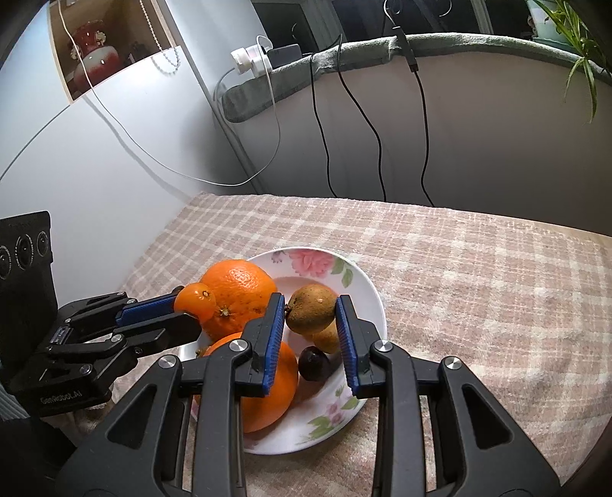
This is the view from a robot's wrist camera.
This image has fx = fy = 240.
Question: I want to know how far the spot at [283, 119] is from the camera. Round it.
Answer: About 0.42 m

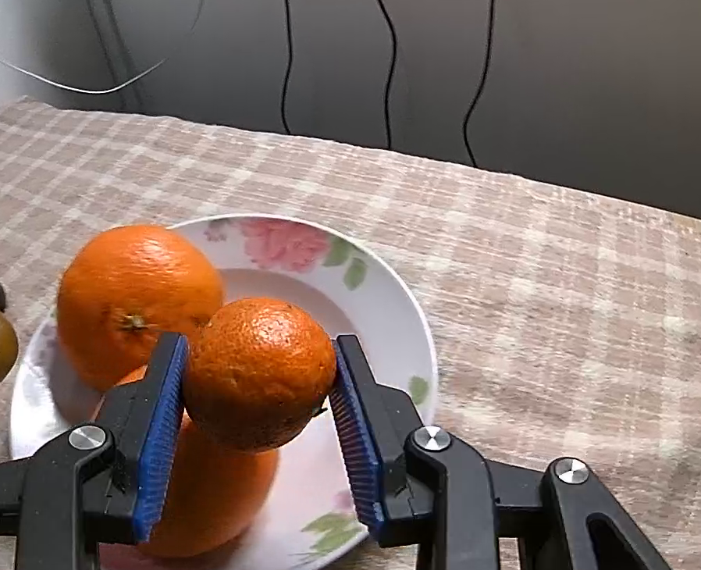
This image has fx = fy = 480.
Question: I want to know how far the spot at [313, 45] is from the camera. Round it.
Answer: About 0.42 m

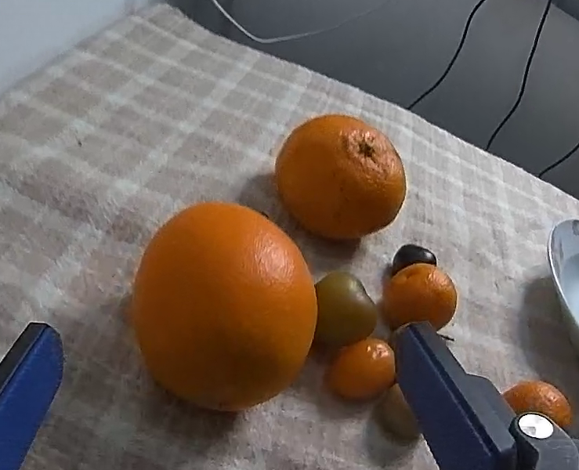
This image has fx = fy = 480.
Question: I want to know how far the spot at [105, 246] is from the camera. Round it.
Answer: About 0.20 m

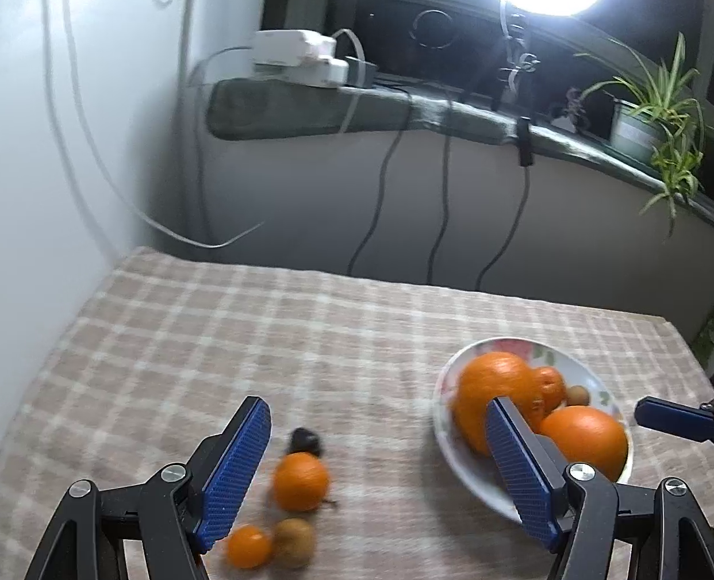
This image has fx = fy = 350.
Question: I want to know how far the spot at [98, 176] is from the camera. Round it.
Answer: About 0.30 m

